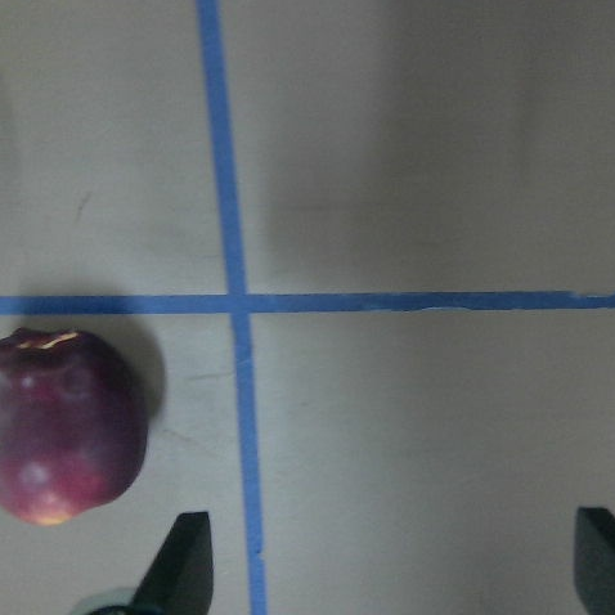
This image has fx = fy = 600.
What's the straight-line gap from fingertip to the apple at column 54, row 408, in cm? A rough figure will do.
17 cm away.

